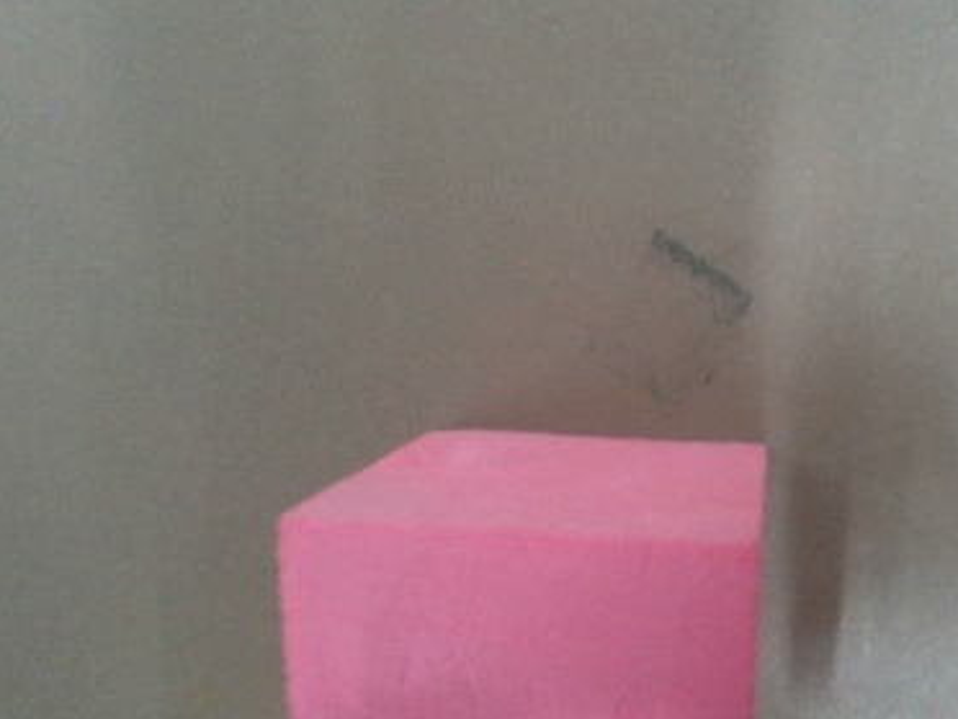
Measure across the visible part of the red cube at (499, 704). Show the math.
True size: about 5.7 cm
Endpoints: (286, 694), (754, 718)
Apparent size = sqrt((754 - 286)^2 + (718 - 694)^2) = 469 px
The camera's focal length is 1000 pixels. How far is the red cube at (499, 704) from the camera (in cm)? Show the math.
Depth = focal length * true size / apparent size = 1000 * 5.7 / 469 = 12.2 cm
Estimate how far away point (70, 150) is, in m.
0.179
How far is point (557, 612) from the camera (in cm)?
11.5
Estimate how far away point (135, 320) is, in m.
0.183
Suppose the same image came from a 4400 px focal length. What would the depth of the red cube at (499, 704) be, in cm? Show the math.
Depth = focal length * true size / apparent size = 4400 * 5.7 / 469 = 53.5 cm
